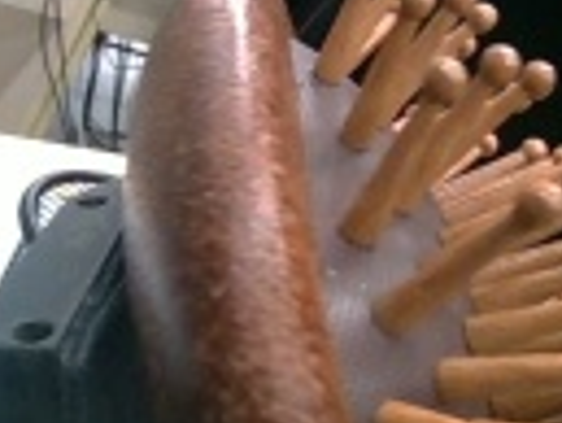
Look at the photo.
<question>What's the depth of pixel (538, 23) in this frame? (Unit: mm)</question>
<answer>Roughly 1489 millimetres from the viewpoint.</answer>
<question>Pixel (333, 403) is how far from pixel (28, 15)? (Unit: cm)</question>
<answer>Straight line: 178.6 centimetres.</answer>
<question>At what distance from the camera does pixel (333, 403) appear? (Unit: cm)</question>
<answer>Around 7.1 centimetres.</answer>
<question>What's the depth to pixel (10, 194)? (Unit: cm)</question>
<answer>I'd say 50.2 centimetres.</answer>
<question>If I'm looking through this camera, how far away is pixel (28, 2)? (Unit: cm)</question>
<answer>I'd say 164.9 centimetres.</answer>
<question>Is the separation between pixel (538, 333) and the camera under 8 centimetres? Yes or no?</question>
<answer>no</answer>
